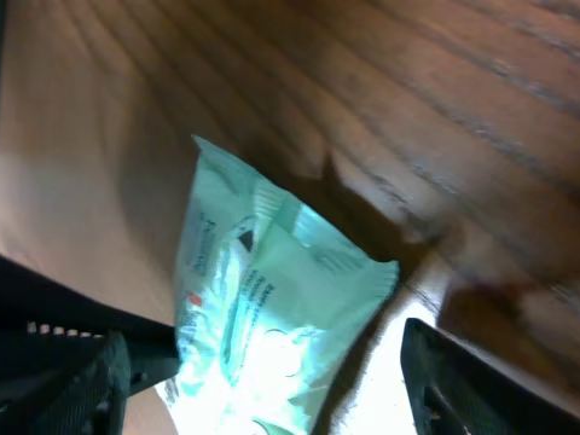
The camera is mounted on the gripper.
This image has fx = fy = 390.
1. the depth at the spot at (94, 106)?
I'd estimate 20.2 centimeters.
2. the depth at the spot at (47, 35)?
I'd estimate 22.7 centimeters.
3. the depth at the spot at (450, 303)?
I'd estimate 10.3 centimeters.
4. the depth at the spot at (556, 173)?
I'd estimate 8.6 centimeters.
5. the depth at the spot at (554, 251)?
I'd estimate 8.8 centimeters.
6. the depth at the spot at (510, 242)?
I'd estimate 9.3 centimeters.
